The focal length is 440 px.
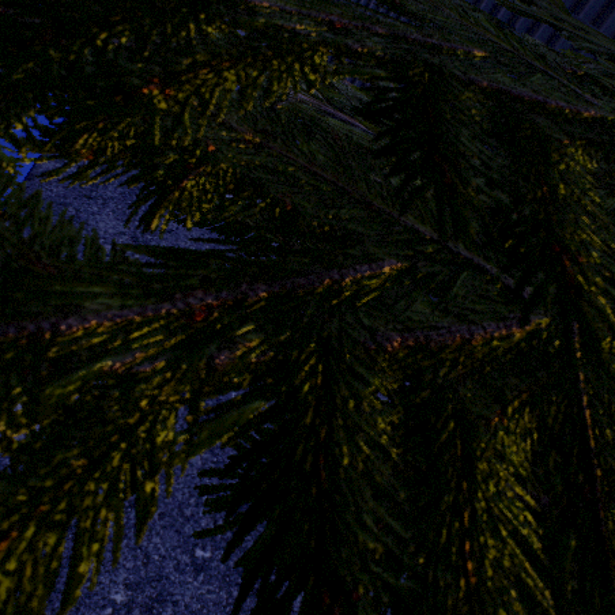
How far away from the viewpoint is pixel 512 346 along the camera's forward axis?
0.63 metres

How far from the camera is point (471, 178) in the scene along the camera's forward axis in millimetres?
488

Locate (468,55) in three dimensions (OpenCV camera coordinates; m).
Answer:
(0.28, -0.44, 0.72)

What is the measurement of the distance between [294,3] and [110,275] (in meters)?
0.48

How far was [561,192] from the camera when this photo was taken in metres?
0.54

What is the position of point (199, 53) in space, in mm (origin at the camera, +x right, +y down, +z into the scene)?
(-118, -279, 467)

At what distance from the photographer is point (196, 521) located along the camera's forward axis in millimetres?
2586

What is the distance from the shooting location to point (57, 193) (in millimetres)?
3702

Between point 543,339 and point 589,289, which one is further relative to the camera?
point 543,339

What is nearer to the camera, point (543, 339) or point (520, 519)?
point (520, 519)

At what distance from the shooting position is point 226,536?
8.53ft

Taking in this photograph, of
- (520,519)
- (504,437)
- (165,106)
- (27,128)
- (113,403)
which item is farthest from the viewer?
(27,128)

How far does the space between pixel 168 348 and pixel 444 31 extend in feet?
2.39

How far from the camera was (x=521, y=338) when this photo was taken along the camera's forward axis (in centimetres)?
65

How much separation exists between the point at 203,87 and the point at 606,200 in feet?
3.67

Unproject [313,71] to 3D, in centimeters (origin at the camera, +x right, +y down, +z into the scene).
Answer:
(1, -29, 52)

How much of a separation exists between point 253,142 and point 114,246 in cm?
31

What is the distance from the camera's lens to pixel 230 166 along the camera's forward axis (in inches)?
25.9

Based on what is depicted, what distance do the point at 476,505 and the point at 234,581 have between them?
7.97ft

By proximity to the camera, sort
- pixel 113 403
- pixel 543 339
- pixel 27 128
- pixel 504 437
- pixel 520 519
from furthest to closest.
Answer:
pixel 543 339
pixel 27 128
pixel 504 437
pixel 520 519
pixel 113 403

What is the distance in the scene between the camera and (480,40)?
0.79 metres

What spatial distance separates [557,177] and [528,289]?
8.7 inches

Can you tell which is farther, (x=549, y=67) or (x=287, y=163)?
(x=549, y=67)
